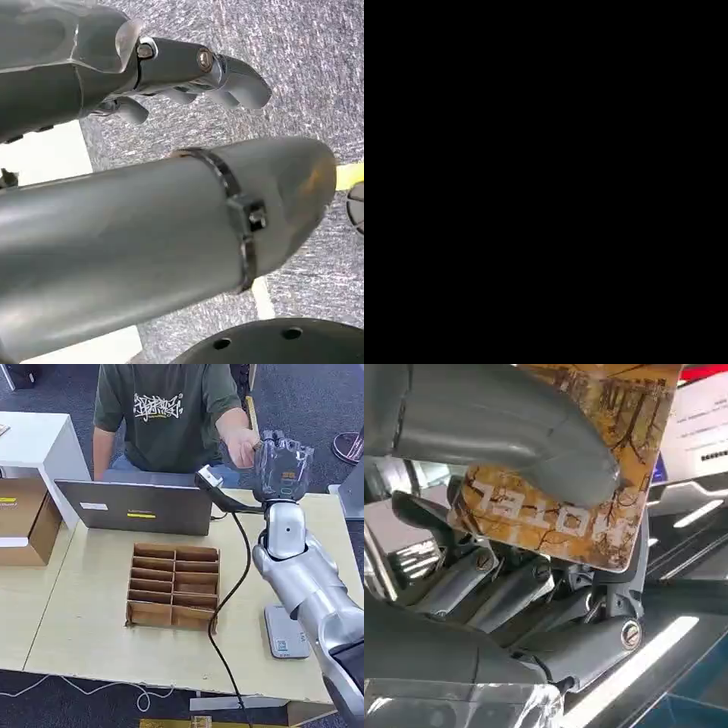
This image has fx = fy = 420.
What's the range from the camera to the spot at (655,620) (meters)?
~3.69 meters.
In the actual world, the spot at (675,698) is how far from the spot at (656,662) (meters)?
~0.65 meters.
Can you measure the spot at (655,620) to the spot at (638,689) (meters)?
~1.09 meters.
